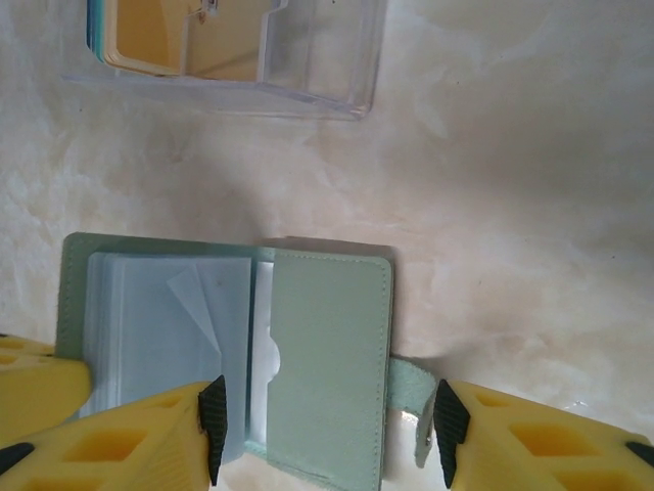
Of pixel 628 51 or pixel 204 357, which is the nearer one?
pixel 628 51

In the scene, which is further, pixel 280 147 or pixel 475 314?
pixel 280 147

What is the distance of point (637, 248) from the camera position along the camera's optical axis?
0.391ft

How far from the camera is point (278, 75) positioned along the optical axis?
18.6 centimetres

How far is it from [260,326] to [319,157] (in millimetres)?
84

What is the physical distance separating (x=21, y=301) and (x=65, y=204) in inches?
5.30

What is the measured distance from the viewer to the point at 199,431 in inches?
3.07

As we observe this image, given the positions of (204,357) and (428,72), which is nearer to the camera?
(428,72)

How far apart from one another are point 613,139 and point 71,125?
1.091 ft

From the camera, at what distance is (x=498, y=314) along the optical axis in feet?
0.468

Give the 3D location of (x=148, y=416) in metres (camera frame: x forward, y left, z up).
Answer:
(0.072, 0.032, -0.030)

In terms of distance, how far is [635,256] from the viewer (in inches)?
4.71

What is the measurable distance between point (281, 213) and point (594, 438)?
15.2 cm

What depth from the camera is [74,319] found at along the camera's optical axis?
0.495 feet

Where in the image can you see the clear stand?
(317, 86)

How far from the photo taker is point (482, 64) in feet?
0.452

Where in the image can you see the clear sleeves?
[169, 327]

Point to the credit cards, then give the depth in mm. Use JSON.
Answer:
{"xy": [165, 40], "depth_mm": 142}

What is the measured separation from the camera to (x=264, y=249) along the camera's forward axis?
19.5cm

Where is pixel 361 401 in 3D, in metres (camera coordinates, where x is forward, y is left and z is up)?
(0.168, -0.014, -0.063)
